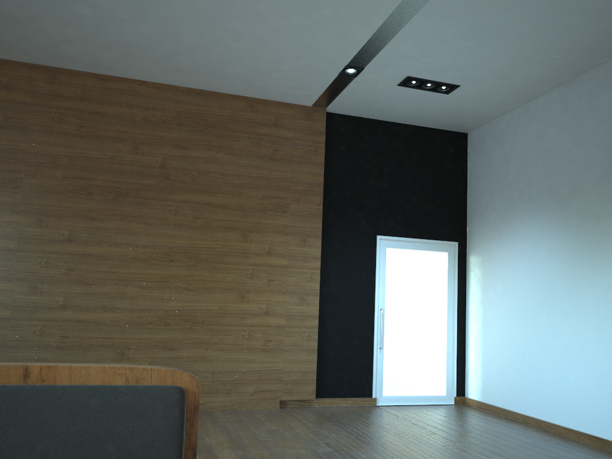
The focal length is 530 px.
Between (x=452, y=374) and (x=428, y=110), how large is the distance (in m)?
3.44

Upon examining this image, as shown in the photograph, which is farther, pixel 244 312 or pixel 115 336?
pixel 244 312

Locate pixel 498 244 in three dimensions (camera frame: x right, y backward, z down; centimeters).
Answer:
(240, -660, -12)

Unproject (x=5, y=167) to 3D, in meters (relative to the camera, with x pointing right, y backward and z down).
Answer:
(-3.17, -5.59, -0.92)

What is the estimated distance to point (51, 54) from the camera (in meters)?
5.52

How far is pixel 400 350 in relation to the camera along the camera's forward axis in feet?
22.5

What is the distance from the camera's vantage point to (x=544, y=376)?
224 inches

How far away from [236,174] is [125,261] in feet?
5.33

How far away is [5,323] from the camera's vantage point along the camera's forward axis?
5.46 meters

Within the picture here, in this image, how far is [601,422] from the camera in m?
4.97

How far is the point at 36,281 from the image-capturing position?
5.58 m

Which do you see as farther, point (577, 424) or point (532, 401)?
point (532, 401)

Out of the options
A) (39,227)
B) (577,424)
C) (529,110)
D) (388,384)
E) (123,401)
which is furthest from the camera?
(388,384)

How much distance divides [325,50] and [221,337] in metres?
3.30

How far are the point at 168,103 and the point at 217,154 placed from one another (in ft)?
2.62

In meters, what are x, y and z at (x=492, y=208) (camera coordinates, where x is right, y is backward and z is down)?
(2.38, -6.78, -0.58)

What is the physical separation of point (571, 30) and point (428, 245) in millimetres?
3142

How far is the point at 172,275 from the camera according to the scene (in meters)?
5.99

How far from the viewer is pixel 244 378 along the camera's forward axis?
20.1 feet

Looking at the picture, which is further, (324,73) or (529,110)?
(529,110)

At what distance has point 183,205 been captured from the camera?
609 cm

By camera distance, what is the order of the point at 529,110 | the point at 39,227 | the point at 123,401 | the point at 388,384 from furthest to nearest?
the point at 388,384, the point at 529,110, the point at 39,227, the point at 123,401

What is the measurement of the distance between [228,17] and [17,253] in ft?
10.7
